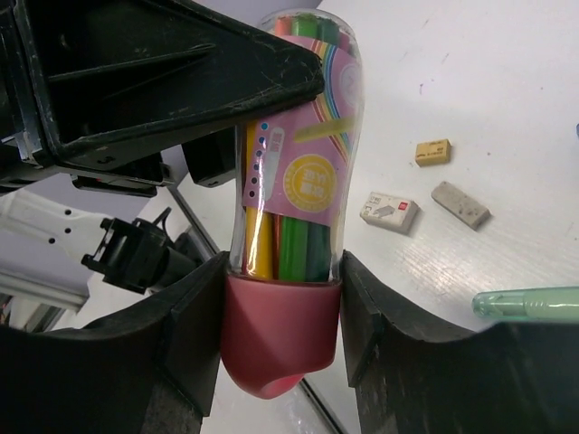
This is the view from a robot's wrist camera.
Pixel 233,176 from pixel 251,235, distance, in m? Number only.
0.068
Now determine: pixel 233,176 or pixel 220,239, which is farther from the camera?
pixel 220,239
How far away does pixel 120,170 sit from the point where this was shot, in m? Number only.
0.132
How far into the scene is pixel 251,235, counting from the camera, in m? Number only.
0.121
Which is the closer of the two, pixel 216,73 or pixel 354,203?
pixel 216,73
